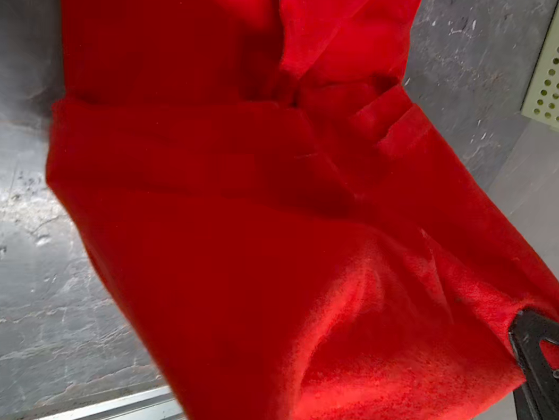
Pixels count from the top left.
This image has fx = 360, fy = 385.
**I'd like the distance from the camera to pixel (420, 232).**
approx. 20.4 cm

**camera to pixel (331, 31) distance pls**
approx. 20.5 cm

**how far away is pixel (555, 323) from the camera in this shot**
approx. 19.3 cm

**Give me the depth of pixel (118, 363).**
approx. 23.4 cm

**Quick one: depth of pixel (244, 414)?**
approx. 7.5 cm

